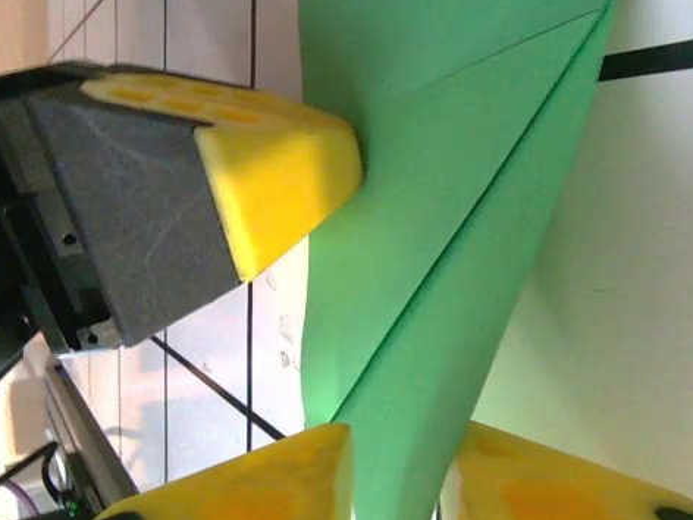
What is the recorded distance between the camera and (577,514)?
0.064 m

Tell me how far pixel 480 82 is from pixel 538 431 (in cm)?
6.5

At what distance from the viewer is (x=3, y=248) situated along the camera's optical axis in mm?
130

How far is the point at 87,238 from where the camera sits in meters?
0.126

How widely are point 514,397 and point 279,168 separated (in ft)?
0.219

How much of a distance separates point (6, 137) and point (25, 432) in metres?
0.698

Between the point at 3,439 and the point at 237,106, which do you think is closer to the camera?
the point at 237,106

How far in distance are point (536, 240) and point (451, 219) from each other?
0.021 metres

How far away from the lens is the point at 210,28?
226 mm

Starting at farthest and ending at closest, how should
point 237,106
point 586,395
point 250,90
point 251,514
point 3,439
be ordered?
point 3,439 → point 250,90 → point 237,106 → point 586,395 → point 251,514

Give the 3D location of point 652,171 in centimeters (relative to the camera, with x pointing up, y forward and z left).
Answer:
(1.3, 8.2, -4.5)

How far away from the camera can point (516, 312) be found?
0.106m

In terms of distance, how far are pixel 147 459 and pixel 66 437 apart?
0.302 meters

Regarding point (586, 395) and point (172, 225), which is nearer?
point (586, 395)

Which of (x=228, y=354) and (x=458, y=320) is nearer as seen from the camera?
(x=458, y=320)

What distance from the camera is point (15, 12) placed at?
63.1cm

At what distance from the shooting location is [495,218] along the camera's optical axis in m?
0.106

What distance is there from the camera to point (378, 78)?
0.136m

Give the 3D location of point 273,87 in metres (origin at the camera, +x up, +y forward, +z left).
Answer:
(0.055, 0.183, 0.023)

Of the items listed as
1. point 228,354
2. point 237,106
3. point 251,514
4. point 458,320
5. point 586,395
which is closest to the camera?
point 251,514

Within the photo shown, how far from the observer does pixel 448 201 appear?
11.7 centimetres

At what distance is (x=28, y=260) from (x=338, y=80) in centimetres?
8.5

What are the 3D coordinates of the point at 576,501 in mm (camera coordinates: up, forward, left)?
(-28, 67, -27)
